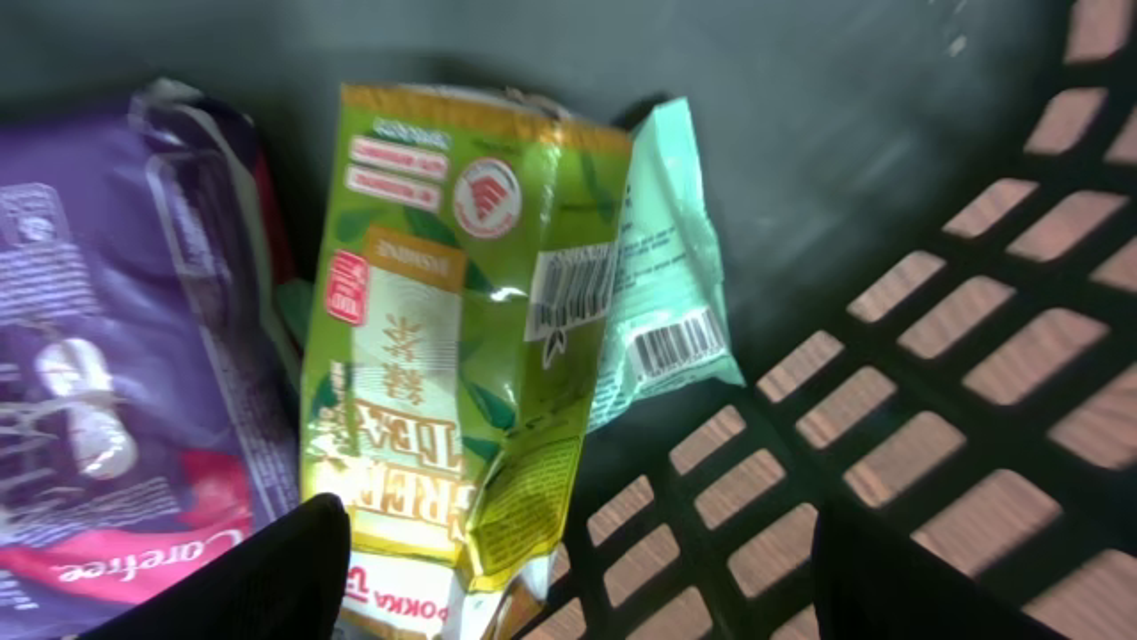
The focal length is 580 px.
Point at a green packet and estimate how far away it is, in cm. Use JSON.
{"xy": [464, 296], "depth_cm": 11.9}
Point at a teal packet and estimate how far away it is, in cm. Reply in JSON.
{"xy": [665, 338], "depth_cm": 16.8}
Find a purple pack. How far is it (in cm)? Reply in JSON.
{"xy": [148, 352], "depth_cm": 12.5}
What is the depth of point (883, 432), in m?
0.142
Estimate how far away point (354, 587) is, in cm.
14.5
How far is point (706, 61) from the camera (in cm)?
17.3
